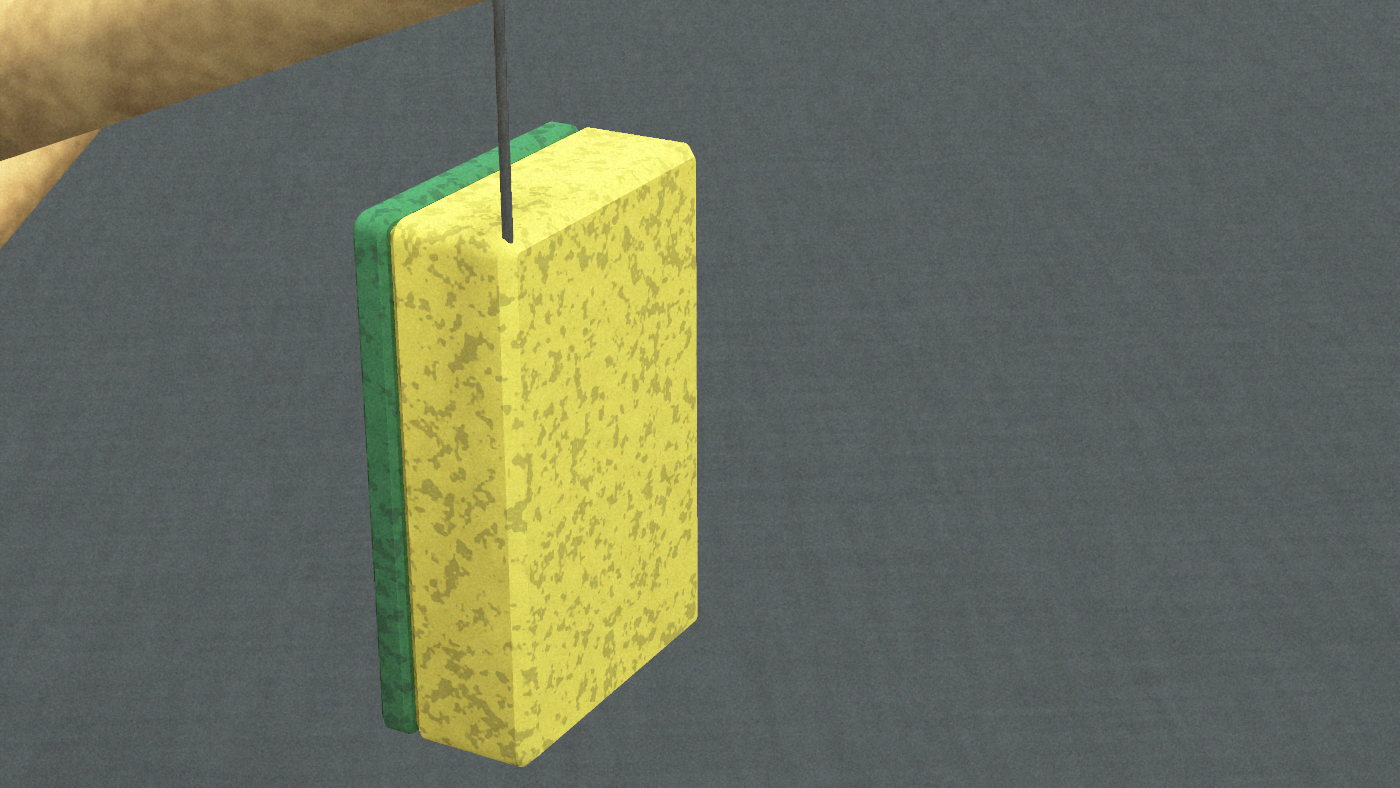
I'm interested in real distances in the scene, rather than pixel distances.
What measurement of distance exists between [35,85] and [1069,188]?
2.267 ft

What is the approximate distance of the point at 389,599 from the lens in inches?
15.32

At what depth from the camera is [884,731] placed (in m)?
0.53

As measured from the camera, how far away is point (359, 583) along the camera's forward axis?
0.60 m

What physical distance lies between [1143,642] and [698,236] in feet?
0.97

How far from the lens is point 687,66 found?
3.320 feet

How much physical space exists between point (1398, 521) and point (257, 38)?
1.595 feet

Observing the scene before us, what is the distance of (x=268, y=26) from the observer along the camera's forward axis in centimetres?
18.9

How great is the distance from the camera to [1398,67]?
1.00 metres

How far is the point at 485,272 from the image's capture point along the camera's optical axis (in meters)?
0.36

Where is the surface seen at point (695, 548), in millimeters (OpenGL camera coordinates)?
(-1, -26, -426)

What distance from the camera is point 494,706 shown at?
0.39 meters

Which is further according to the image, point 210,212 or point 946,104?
point 946,104

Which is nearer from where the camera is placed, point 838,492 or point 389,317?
point 389,317

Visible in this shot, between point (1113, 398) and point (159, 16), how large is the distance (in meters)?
0.53

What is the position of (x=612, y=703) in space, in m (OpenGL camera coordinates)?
(-0.019, -0.068, -0.545)

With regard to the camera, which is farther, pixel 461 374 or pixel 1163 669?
pixel 1163 669

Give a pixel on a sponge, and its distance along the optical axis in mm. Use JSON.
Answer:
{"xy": [530, 433], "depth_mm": 369}
